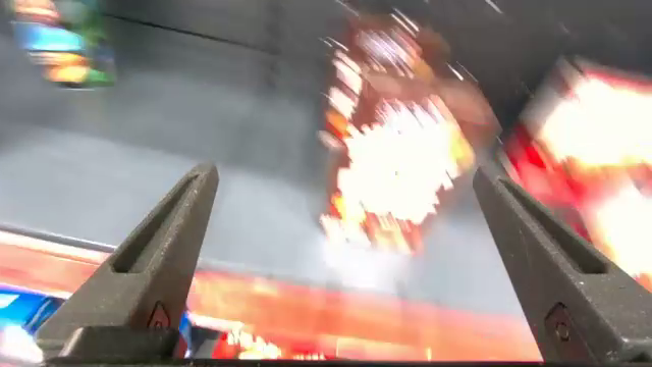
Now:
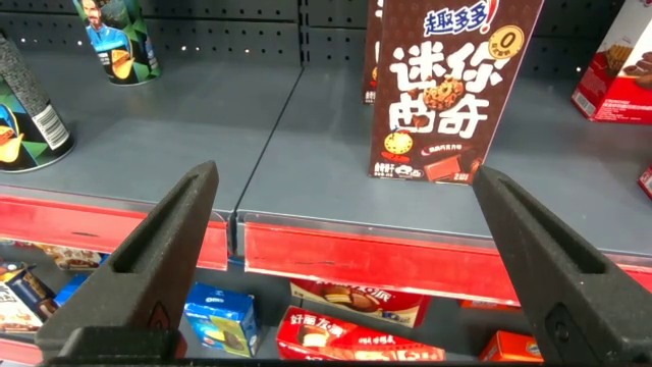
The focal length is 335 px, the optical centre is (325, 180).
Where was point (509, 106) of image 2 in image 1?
hidden
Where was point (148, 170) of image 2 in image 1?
[89, 204]
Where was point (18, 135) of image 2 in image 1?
out of view
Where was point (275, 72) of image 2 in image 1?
[236, 95]
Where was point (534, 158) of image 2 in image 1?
[469, 223]
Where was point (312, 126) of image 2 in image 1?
[270, 166]
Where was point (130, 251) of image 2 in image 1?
on the gripper
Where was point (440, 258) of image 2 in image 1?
[380, 323]
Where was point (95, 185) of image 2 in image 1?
[24, 218]
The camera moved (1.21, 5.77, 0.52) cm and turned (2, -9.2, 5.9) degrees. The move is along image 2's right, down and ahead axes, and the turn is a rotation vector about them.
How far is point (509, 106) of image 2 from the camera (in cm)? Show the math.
In image 1: hidden, so can't triangulate
Depth by eye ≈ 38.3 cm
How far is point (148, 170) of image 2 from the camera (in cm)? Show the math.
In image 1: (89, 204)
Lens distortion: small
Corrected for the turn = (89, 204) rotated by (-2, 9.2, -5.9) degrees = (165, 233)
Disparity in y = 233 - 170 = 63 px
Pixels from centre = 233 - 180 = 53 px
Depth = (focal length · move down - pixels from centre · move ahead) / disparity = (335 · 5.77 - 53 · 0.52) / 63 = (1932.95 - 27.56) / 63 = 1905.39 / 63 = 30.2 cm
